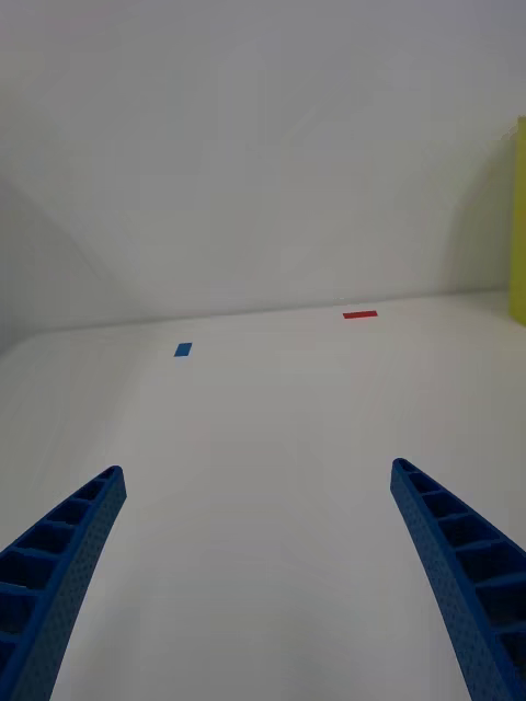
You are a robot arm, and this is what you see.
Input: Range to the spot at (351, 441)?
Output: 14.8 inches
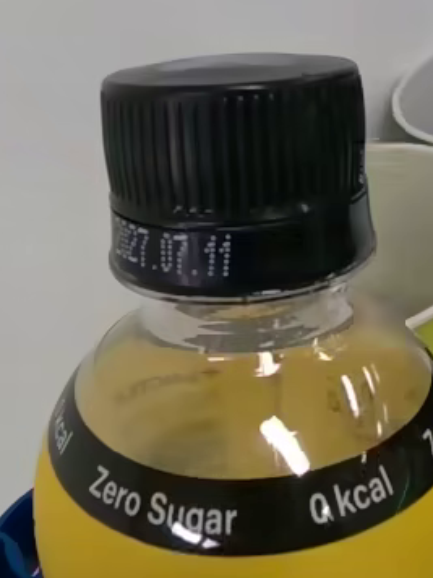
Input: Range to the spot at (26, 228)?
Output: 15.9 inches
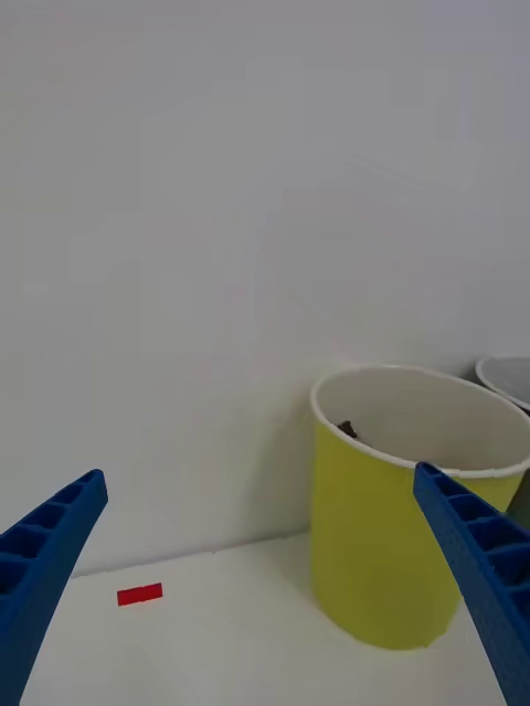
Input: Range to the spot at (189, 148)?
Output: 14.4 inches
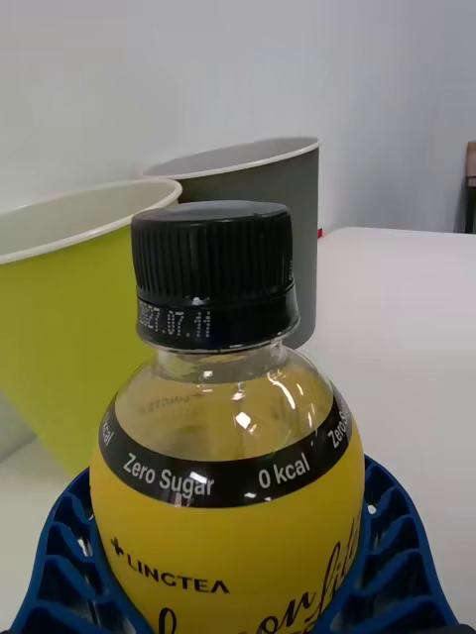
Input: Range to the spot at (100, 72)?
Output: 16.0 inches
